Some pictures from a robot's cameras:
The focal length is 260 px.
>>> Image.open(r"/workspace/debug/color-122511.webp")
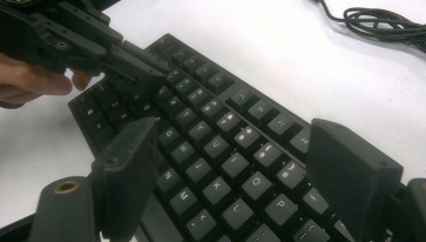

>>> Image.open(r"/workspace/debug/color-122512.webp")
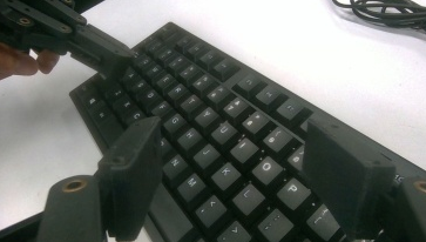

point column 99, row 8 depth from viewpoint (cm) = 37.6
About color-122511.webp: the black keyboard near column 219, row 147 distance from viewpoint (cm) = 16.9
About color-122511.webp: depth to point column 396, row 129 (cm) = 17.2
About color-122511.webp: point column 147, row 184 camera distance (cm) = 8.6
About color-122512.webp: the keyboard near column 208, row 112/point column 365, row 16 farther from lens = point column 365, row 16
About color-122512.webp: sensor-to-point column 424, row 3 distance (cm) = 22.5
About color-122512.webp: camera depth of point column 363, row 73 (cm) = 19.6
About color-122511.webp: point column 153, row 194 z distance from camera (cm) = 16.3
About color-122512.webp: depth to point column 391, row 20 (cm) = 21.1
